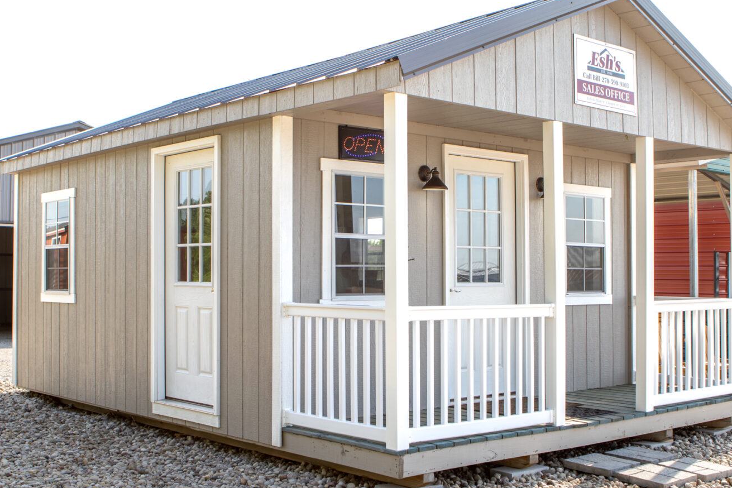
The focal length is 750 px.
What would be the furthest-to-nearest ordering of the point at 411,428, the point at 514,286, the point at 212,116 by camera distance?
1. the point at 514,286
2. the point at 212,116
3. the point at 411,428

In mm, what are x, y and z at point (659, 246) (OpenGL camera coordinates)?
(5250, -45, -13412)

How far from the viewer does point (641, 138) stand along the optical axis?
19.9ft

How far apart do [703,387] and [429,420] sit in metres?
3.24

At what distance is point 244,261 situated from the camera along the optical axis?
552 centimetres

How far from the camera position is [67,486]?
506cm

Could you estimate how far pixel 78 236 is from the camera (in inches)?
297

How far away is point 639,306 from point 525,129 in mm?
1708

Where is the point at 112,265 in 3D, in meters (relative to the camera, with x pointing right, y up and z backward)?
(-2.35, -0.20, -6.99)

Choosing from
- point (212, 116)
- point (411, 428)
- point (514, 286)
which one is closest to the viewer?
point (411, 428)

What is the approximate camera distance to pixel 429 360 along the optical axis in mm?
4657

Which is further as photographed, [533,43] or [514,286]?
[514,286]

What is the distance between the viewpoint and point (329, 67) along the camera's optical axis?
5963mm

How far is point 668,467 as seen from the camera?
5375 mm

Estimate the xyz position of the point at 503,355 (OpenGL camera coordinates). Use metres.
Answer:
(1.22, -0.99, -6.66)

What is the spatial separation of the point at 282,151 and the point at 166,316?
208cm

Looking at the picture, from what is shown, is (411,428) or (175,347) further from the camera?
(175,347)

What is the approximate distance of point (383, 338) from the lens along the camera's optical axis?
5.82 metres

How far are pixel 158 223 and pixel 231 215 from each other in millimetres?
1050

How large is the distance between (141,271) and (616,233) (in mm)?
4675

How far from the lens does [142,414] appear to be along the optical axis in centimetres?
655

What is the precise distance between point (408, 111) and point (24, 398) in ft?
19.1

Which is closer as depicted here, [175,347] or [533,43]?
[533,43]
